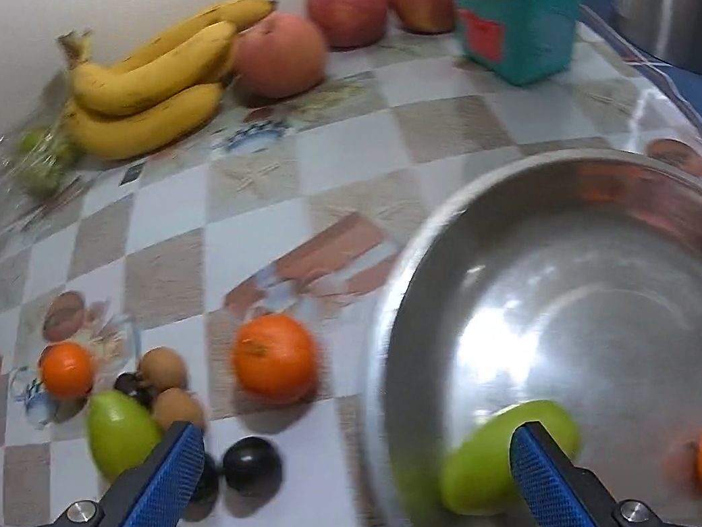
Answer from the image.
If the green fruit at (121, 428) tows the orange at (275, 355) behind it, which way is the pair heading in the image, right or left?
left

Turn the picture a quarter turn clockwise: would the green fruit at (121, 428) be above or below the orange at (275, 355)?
above

